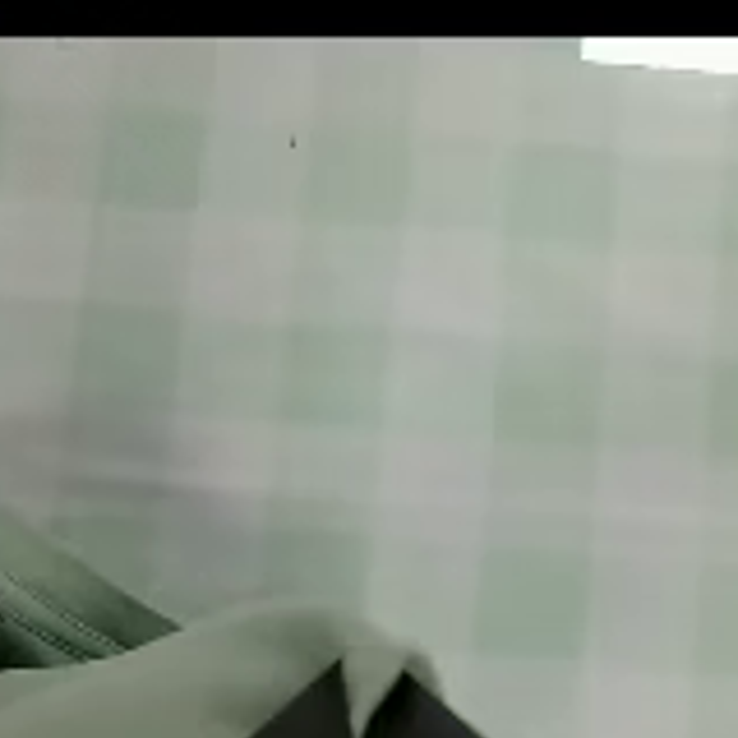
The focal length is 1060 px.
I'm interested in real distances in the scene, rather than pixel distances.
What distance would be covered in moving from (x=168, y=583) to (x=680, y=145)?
0.256 metres

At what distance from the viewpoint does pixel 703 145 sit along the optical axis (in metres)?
0.421

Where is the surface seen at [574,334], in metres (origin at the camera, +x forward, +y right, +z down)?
(0.402, 0.077, -0.013)

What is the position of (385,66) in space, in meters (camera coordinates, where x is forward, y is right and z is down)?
(0.429, 0.006, -0.117)

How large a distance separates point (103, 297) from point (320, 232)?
0.282ft

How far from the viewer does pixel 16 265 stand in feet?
1.340

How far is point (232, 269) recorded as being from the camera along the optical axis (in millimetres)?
408

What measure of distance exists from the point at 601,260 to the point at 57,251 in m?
0.207

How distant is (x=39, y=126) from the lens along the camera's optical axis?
423mm

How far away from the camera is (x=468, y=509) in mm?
385

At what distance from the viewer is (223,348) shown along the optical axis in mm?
400

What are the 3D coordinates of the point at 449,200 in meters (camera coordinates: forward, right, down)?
(0.416, 0.031, -0.064)

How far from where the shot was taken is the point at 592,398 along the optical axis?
39.5 cm

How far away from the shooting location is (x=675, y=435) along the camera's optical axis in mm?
392

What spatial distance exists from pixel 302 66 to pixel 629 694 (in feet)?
0.882

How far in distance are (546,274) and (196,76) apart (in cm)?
15.8

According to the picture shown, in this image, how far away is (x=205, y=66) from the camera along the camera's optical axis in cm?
42.9

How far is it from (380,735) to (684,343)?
274 mm
